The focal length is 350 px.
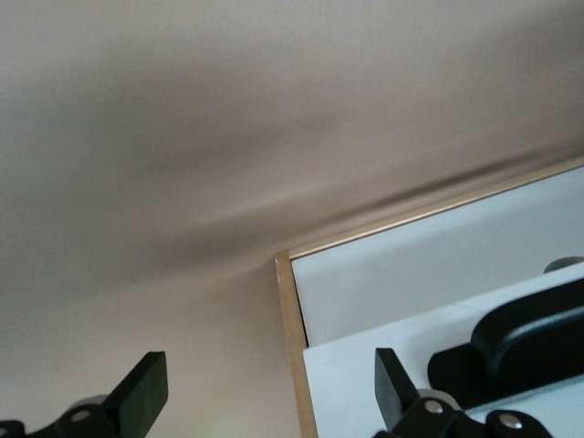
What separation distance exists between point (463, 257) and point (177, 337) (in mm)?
254

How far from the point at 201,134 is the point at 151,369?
15.2 cm

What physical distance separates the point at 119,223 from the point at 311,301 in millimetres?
152

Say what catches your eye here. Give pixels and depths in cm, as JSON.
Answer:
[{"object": "handle", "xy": [511, 346], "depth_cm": 15.7}]

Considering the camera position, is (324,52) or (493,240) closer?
(324,52)

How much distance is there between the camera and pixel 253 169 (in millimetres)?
253

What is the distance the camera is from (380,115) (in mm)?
246

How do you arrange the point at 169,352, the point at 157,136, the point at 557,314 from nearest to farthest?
the point at 557,314 → the point at 157,136 → the point at 169,352

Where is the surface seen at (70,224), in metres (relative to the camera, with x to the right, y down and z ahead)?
(-0.162, 0.001, 0.253)

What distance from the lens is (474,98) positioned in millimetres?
250

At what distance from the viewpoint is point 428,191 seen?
0.285 metres

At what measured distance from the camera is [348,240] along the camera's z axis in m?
0.291

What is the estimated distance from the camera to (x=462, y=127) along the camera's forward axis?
26.0 cm

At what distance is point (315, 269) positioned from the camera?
0.271 meters

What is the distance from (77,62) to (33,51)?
2.2cm

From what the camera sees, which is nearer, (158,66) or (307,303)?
(158,66)

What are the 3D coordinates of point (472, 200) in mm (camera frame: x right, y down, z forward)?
(145, -18, 287)

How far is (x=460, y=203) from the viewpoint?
286 mm
